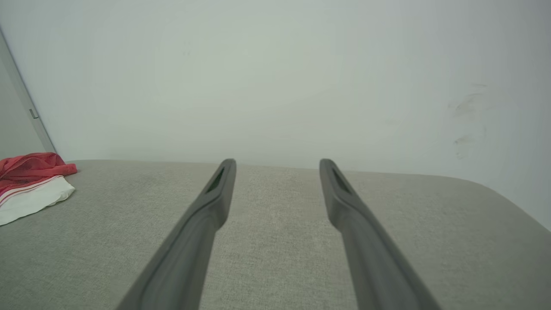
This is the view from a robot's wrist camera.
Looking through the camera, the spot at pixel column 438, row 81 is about 20.0 inches away.
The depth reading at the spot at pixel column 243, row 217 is 12.2 inches.
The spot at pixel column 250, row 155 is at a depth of 26.1 inches.
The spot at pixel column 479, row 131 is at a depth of 21.0 inches.
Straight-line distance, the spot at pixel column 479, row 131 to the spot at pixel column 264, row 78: 23.2 inches.
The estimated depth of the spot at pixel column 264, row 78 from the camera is 22.3 inches.
